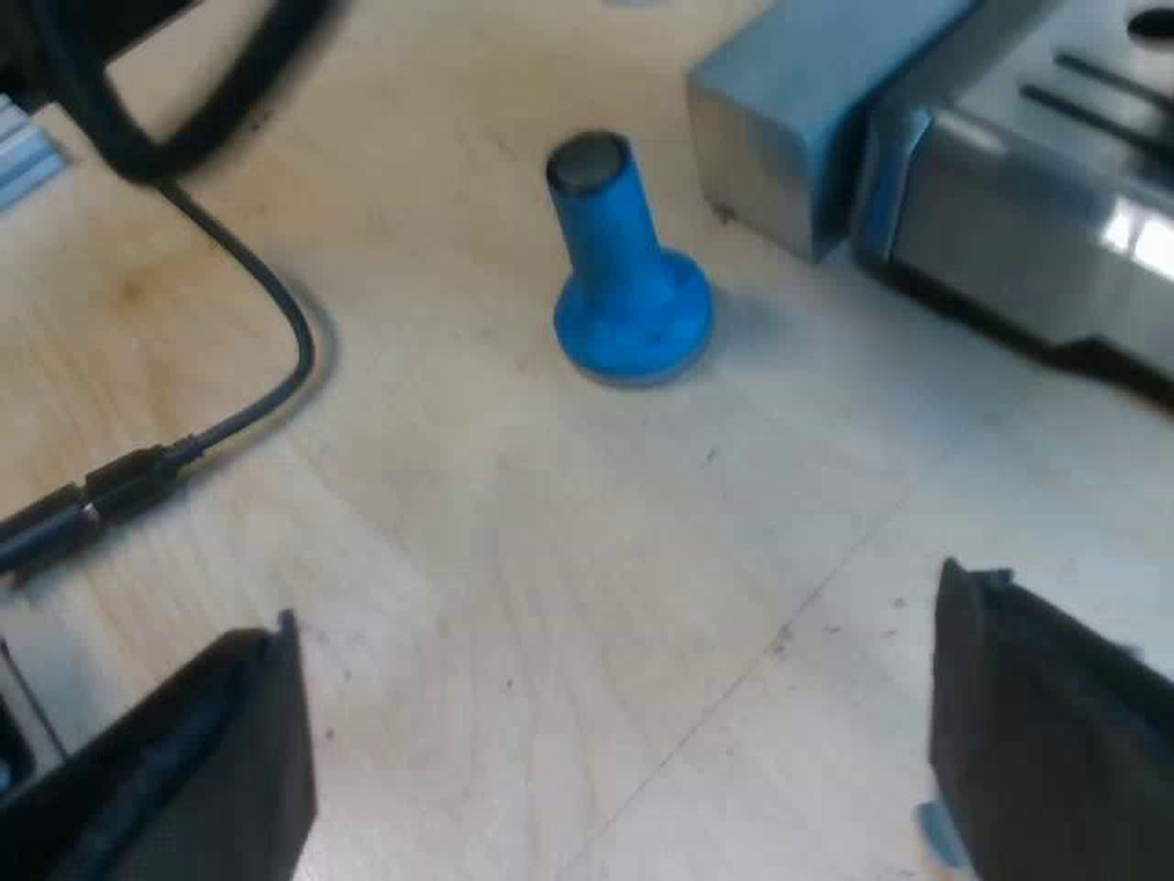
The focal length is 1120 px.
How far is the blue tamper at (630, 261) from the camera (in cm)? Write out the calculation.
Actual size ≈ 7.5 cm
Endpoints: (624, 138), (637, 384)
Size in pixels = sqrt((637 - 624)^2 + (384 - 138)^2) = 246 px
Depth = focal length * actual size / size in pixels = 1120 * 7.5 / 246 = 34.1 cm
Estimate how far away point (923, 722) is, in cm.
28.0
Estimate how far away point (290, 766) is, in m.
0.100
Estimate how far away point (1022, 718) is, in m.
0.093
